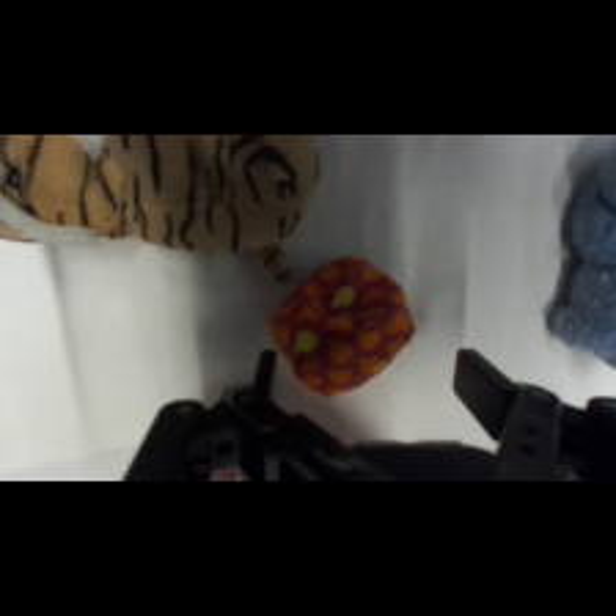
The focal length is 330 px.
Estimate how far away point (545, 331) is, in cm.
21.1
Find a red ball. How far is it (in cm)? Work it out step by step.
Pixel: (342, 325)
Opposite edges: (294, 373), (390, 278)
Size in pixels = √((390 - 294)² + (373 - 278)²) = 135 px
Real size ≈ 6.7 cm
Depth = focal length · real size / size in pixels = 330 · 6.7 / 135 = 16.4 cm
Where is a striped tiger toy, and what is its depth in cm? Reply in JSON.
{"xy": [166, 185], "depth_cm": 12.0}
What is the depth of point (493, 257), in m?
0.199
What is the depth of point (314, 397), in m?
0.202
